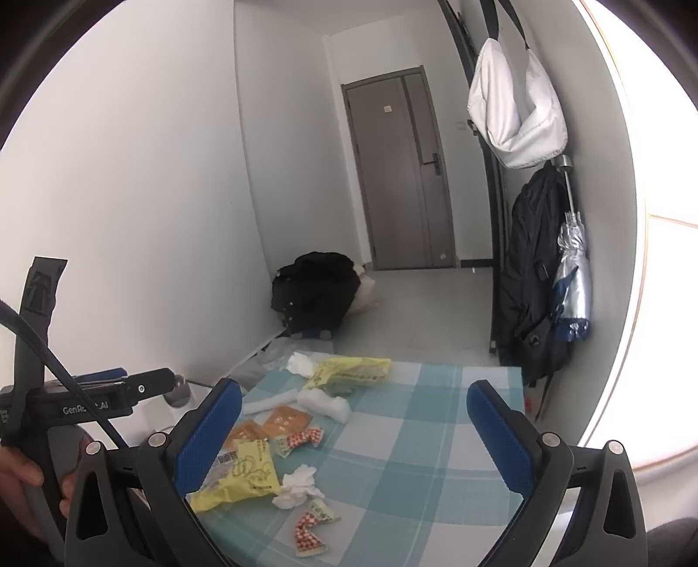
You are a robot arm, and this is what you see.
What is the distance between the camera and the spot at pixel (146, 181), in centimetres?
72.6 centimetres
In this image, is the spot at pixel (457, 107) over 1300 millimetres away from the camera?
yep
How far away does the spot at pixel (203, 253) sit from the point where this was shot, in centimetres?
103.7 centimetres
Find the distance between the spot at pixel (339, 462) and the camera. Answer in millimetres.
289 millimetres
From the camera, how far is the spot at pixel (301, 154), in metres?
1.698 metres
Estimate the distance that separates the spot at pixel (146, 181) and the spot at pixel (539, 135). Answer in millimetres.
1210 millimetres
